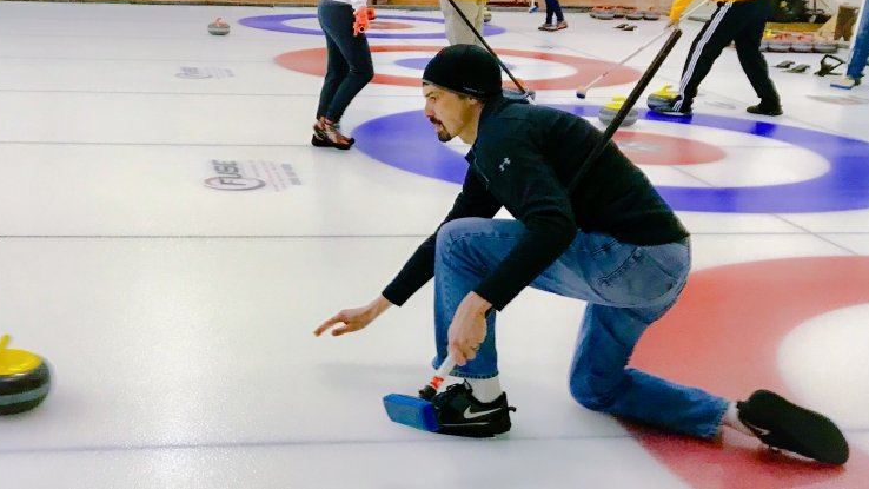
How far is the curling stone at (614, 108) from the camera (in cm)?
634.0
